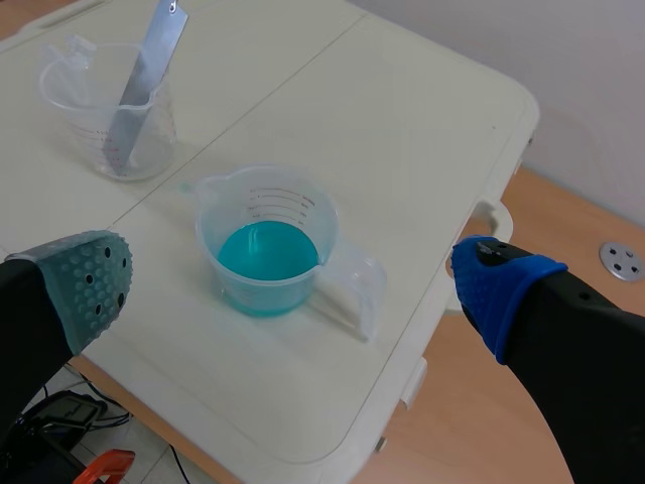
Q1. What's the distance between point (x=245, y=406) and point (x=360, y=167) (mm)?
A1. 252 millimetres

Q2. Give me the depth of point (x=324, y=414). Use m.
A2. Its depth is about 0.287 metres.

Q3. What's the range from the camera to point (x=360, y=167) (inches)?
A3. Approximately 16.2 inches.

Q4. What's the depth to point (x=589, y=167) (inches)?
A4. Its depth is about 27.9 inches.

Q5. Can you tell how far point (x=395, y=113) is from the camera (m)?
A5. Somewhere near 0.462 metres.

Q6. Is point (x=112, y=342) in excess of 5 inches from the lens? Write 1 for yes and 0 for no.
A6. 1

